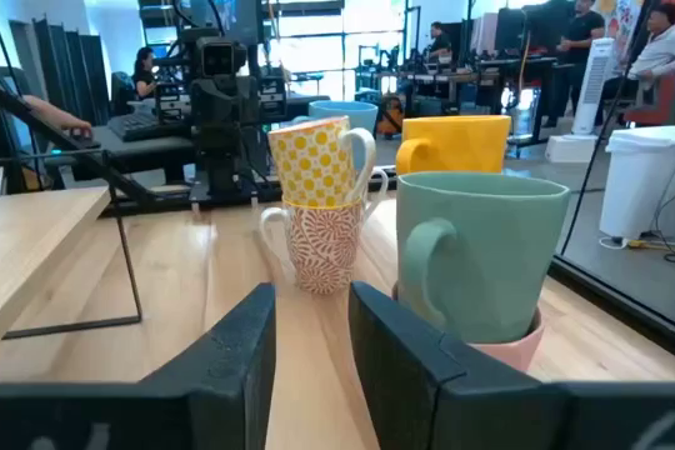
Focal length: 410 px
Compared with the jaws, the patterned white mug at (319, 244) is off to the right.
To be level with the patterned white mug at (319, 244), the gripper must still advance thirty centimetres.
